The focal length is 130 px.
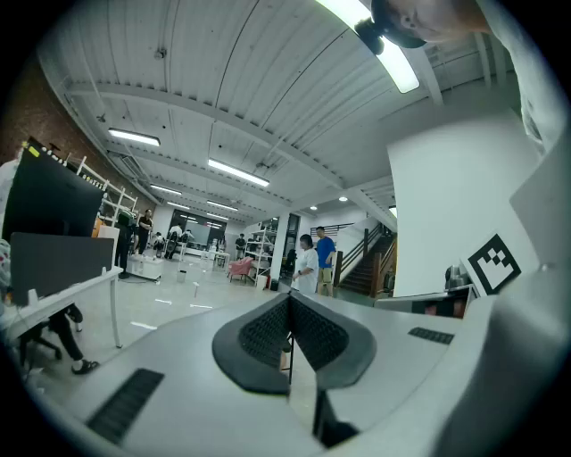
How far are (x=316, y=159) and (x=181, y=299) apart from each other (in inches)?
138.44

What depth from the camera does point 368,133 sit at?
1.475 m

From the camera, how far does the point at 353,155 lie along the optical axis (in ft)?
6.454

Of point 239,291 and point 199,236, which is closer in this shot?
point 239,291

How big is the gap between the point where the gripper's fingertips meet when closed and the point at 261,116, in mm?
2135

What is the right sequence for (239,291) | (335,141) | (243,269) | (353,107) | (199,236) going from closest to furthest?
(353,107), (335,141), (239,291), (243,269), (199,236)

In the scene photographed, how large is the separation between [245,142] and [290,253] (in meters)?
4.349

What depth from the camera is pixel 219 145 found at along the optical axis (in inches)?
84.30

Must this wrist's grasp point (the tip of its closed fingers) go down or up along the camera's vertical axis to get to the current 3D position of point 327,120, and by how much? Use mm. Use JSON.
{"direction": "up", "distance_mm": 1428}

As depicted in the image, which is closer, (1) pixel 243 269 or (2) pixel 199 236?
(1) pixel 243 269

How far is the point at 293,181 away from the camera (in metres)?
3.164

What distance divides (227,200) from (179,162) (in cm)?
247.3

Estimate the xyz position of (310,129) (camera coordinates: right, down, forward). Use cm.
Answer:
(33.2, -136.2, 165.9)

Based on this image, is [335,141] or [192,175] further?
[192,175]

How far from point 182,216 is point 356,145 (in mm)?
6083

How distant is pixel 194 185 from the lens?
159.94 inches

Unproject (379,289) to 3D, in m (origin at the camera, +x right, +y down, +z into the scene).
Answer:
(2.885, 1.994, 3.520)

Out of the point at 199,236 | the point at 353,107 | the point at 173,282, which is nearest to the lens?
the point at 353,107

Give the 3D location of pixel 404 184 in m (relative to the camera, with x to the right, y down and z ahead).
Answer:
(1.037, -0.371, 0.946)

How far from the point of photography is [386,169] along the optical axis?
2024mm

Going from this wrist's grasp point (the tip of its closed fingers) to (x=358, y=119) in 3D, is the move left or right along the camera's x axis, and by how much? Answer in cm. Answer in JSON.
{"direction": "right", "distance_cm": 88.1}

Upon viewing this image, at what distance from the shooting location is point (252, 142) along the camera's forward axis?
6.729ft

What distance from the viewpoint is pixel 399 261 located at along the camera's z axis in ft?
2.848

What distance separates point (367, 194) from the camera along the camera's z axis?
118.70 inches

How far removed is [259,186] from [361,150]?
8.942 ft

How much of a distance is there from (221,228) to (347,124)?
542.5 centimetres

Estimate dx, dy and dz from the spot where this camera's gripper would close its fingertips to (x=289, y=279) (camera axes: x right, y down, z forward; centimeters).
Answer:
(6.7, 186.3, 450.2)
